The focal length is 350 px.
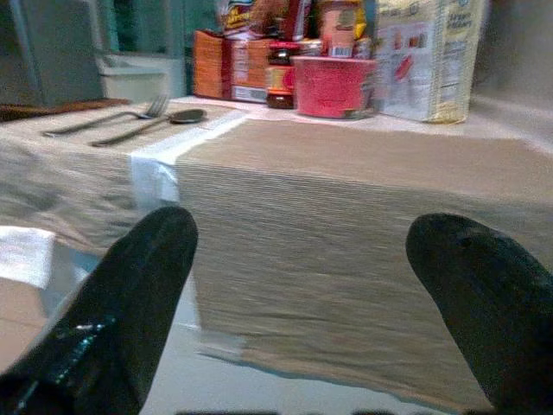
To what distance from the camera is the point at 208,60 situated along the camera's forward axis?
2.208 ft

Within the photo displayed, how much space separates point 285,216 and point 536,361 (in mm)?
202

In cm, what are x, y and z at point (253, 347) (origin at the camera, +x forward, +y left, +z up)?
(33.2, 2.2, -13.7)

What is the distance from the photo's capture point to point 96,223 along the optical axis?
0.293 meters

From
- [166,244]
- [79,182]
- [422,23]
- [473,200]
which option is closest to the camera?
[166,244]

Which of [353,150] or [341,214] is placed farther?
[353,150]

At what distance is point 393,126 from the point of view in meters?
0.492

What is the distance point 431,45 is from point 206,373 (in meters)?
0.506

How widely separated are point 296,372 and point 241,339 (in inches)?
2.44

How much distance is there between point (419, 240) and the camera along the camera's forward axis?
96 millimetres

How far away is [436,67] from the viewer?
0.495 metres

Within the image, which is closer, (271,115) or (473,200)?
(473,200)

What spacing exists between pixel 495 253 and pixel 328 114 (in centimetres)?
46.0

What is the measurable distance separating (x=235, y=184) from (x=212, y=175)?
0.060 ft

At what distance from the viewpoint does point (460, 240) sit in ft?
0.260

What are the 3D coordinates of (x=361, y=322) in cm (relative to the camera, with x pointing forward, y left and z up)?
(28.5, -6.9, -9.7)

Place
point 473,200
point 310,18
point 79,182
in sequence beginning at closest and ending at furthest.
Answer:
point 473,200, point 79,182, point 310,18

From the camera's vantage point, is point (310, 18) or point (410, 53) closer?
point (410, 53)

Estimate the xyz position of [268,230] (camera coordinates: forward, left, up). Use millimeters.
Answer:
(267, 7, -21)

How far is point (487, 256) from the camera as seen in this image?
0.237 ft

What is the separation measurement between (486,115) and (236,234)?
478 mm

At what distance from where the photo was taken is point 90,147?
28.4 centimetres

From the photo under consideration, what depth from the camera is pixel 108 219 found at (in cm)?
29.0
